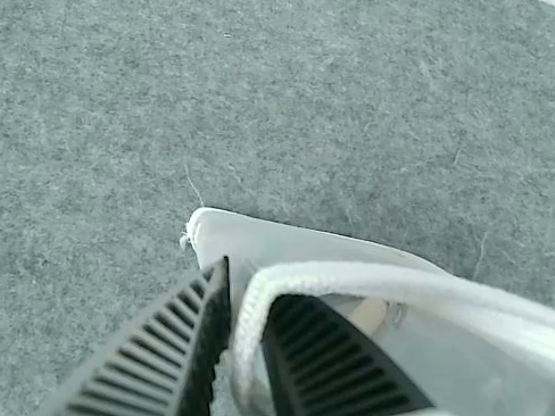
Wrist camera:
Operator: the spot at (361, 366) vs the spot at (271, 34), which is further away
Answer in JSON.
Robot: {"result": "spot at (271, 34)"}
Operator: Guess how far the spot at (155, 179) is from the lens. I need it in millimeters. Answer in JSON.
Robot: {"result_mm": 311}
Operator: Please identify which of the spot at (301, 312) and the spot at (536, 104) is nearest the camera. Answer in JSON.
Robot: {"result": "spot at (301, 312)"}
